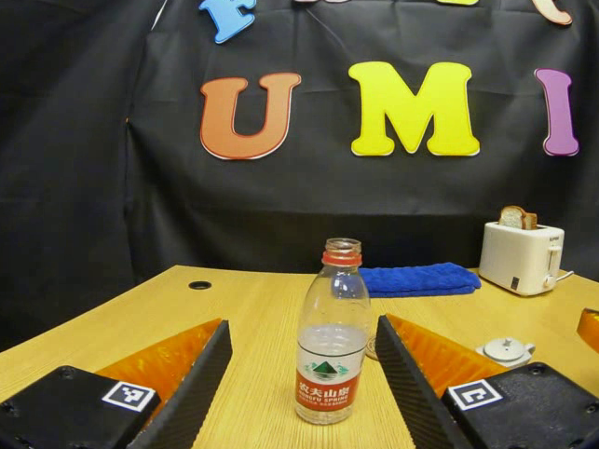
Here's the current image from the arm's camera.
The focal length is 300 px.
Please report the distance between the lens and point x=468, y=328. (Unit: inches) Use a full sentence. The camera sees point x=468, y=328 at a depth of 15 in.
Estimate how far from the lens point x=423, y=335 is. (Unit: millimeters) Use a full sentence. The distance between the lens and point x=423, y=335 is 127 mm.
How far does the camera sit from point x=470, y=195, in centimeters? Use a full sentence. Point x=470, y=195 sits 64 cm from the camera.
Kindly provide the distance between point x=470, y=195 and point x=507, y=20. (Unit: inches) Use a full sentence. Measured point to point, point x=470, y=195 and point x=507, y=20 are 25 in apart.
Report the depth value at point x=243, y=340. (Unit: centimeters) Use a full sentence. Along the camera's viewing axis, point x=243, y=340 is 39 cm out.
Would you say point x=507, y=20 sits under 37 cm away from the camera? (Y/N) N.
